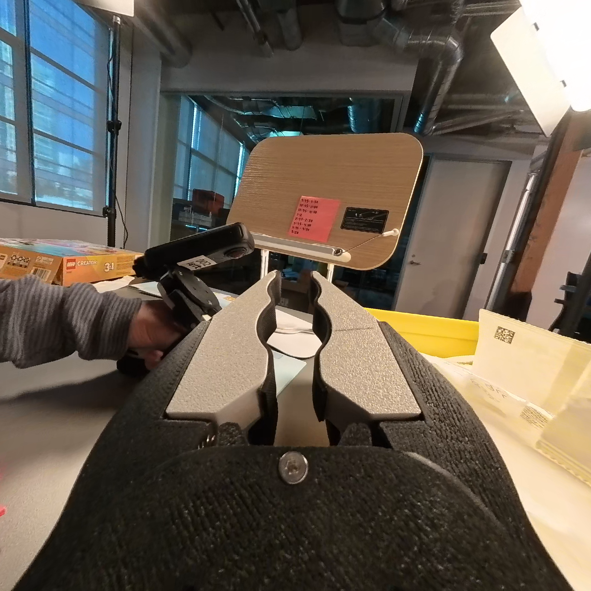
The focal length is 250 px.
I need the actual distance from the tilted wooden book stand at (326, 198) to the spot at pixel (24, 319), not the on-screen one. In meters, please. 0.41m.
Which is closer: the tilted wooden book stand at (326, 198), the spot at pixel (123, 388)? The spot at pixel (123, 388).
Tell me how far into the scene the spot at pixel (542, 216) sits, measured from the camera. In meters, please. 2.15m.
